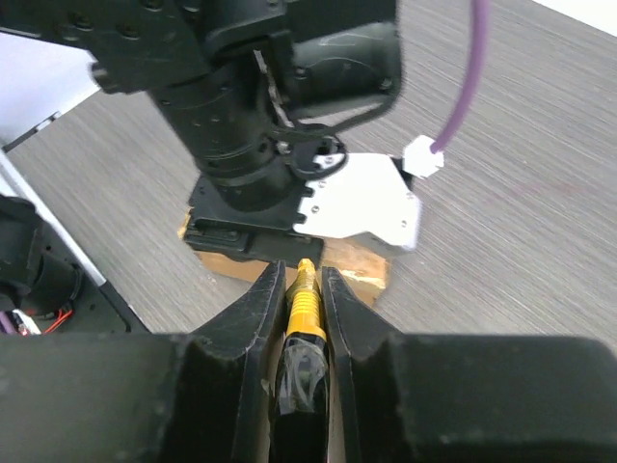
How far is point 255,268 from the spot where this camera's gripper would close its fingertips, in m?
0.208

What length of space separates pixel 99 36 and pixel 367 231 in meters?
0.157

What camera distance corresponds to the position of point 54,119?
0.541m

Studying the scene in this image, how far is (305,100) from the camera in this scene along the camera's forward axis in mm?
166

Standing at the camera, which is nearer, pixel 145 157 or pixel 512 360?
pixel 512 360

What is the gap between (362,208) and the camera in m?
0.227

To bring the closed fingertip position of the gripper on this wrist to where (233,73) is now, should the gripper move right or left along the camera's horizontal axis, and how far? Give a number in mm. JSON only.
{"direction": "left", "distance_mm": 31}

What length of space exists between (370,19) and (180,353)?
155 millimetres

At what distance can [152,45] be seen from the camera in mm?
140

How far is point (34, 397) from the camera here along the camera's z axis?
31 mm

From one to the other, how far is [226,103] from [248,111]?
0.043ft

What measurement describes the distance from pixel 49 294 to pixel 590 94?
671 millimetres

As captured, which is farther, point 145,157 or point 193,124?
point 145,157

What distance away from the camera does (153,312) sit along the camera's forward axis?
40.2cm

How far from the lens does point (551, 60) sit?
509mm

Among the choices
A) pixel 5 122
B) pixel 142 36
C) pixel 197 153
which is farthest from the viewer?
pixel 5 122

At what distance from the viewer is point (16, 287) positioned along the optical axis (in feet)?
1.033

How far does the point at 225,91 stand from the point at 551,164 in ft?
1.390

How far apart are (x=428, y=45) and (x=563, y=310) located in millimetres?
390

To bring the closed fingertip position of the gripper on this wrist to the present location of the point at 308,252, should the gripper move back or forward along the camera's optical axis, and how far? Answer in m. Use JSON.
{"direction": "forward", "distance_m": 0.100}

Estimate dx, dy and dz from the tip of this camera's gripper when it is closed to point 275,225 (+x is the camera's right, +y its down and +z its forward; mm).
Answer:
(-19, -22, 89)

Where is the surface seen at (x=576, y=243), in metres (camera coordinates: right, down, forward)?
(0.284, 0.013, 0.399)

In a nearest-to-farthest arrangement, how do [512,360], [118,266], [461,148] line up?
[512,360] < [118,266] < [461,148]

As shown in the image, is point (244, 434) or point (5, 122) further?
point (5, 122)

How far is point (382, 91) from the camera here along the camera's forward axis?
0.534 feet

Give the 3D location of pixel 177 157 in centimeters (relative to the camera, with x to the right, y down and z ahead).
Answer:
(-17.0, -9.4, 48.5)

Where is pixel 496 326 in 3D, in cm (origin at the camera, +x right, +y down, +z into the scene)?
(18.3, 9.4, 37.0)
